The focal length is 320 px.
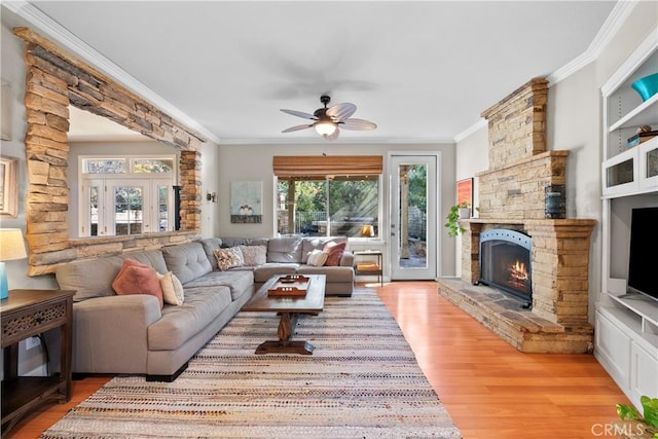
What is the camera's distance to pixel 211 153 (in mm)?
5605

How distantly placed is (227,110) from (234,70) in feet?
4.16

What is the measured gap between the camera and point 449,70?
308 centimetres

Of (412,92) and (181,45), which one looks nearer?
(181,45)

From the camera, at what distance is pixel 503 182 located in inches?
153

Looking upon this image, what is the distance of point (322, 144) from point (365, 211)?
150 cm

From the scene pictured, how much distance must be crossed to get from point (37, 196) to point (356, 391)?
2.67 meters

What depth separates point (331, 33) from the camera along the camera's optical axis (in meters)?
2.43

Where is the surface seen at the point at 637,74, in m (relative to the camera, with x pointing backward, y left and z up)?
(-2.33, -2.27, 1.07)

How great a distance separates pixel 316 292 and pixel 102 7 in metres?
2.83

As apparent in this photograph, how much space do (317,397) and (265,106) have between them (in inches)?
131

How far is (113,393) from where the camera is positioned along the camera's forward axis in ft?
7.19

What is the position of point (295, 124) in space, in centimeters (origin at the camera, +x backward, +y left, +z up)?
(-488, 51, 146)

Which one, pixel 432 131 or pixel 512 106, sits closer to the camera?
pixel 512 106

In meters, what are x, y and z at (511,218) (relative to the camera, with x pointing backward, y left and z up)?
(-3.63, -2.09, 0.01)

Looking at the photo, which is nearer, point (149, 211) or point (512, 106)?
point (512, 106)

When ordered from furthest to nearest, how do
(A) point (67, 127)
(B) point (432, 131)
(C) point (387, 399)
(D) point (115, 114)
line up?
1. (B) point (432, 131)
2. (D) point (115, 114)
3. (A) point (67, 127)
4. (C) point (387, 399)

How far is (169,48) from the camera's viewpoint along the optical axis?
2680 mm

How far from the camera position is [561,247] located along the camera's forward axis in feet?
9.27

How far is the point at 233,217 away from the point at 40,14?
13.1 feet

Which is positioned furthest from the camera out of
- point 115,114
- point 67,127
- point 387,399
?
point 115,114

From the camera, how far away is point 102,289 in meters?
2.65

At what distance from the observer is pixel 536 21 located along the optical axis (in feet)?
7.54
